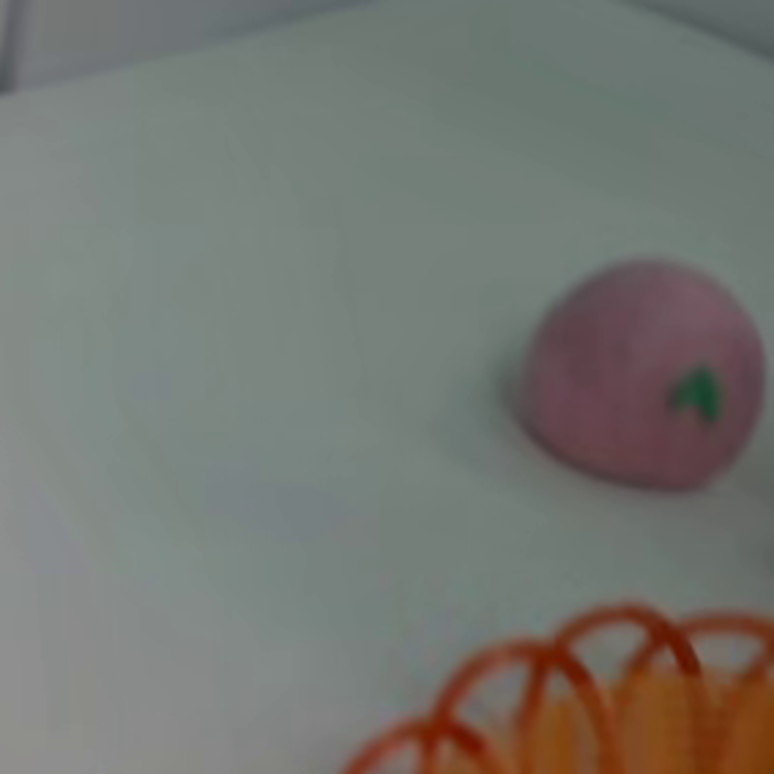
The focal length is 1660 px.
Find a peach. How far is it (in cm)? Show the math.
Position in the image: (646, 373)
Edge pixels: (536, 326), (757, 421)
Span in pixels = √((757 - 536)² + (421 - 326)²) = 241 px
Actual span ≈ 6.2 cm
Distance = focal length · actual span / span in pixels = 1660 · 6.2 / 241 = 42.7 cm
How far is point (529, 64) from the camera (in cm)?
71.2
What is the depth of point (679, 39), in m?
0.80
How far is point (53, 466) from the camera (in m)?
0.38
